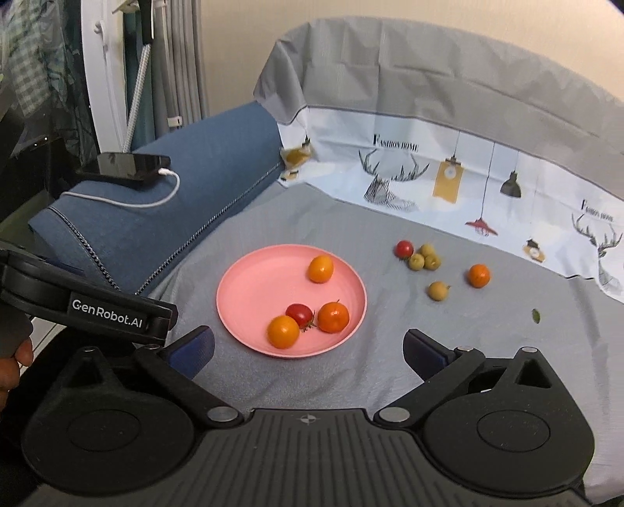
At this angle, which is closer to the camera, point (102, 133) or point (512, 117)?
point (512, 117)

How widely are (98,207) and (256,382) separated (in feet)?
0.97

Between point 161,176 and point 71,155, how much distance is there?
177.7cm

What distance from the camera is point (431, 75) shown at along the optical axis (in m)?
0.54

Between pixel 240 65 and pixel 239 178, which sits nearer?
pixel 239 178

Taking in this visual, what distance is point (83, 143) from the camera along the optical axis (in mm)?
1376

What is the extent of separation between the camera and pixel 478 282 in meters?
0.42

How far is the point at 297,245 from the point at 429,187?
1.275 ft

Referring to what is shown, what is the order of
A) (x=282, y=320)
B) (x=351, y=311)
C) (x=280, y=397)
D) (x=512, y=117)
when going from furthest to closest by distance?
(x=512, y=117), (x=351, y=311), (x=282, y=320), (x=280, y=397)

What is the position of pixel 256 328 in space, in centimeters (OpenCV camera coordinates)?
(-6.6, 8.4, 35.7)

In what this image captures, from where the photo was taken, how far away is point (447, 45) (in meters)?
0.49

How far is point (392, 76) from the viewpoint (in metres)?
0.57

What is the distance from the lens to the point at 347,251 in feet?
1.61

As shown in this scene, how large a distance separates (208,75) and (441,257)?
1048mm

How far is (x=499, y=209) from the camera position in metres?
0.58

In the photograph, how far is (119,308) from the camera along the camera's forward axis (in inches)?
4.15

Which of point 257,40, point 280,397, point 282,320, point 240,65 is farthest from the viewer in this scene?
point 240,65

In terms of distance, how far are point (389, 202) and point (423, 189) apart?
0.349ft

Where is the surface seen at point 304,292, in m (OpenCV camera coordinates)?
(-0.007, 0.042, 0.410)

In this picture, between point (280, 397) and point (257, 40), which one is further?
point (257, 40)

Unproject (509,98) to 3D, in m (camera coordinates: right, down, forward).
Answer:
(0.477, -0.388, 0.492)

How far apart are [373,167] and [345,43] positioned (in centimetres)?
33.6

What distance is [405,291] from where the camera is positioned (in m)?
0.42
